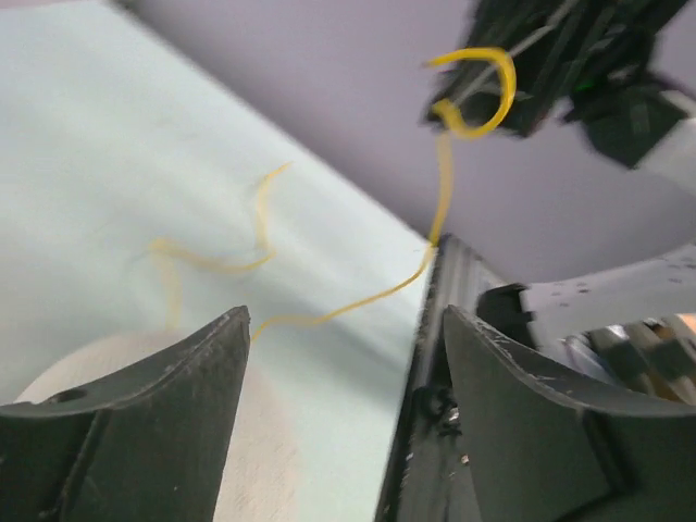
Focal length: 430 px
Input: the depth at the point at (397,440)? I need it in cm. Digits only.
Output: 49.2
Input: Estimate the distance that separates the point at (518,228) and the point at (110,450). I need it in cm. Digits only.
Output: 82.9
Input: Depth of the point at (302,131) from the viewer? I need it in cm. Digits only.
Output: 81.3
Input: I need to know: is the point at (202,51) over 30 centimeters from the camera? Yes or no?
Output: yes
